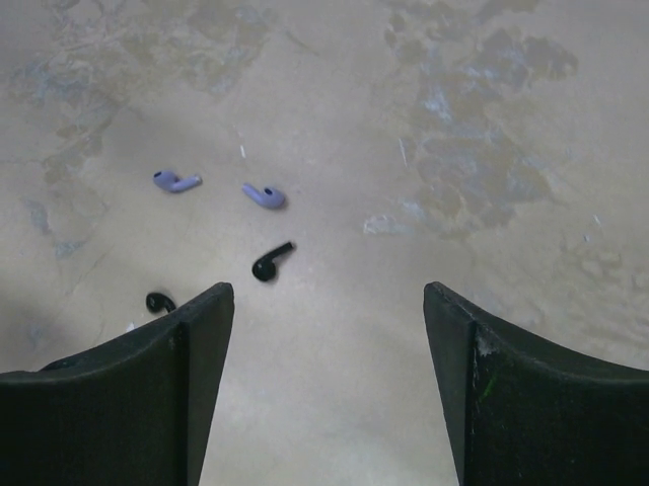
1. If I exchange the positions of the lavender earbud located at (x=165, y=179) and the black earbud located at (x=265, y=268), which way does the black earbud located at (x=265, y=268) travel in this photo, left or right?
a. left
b. right
a
2. If the wrist camera were aimed at the black earbud located at (x=265, y=268), which way should it pan to aim at the lavender earbud located at (x=165, y=179), right or left?
a. right
b. left
b
